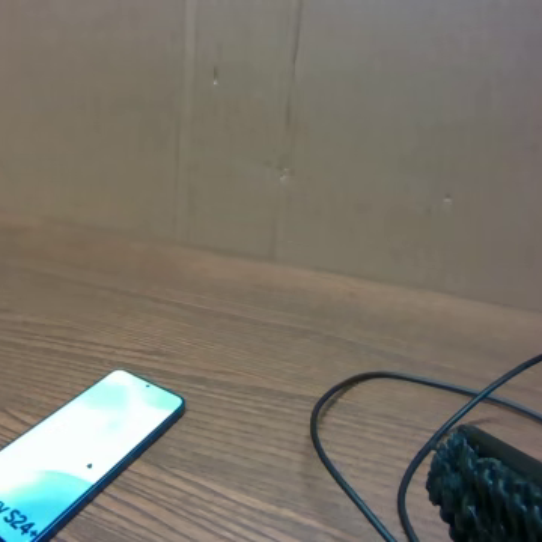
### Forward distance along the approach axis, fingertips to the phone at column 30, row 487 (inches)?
around 5.8 in

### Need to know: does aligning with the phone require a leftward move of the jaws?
yep

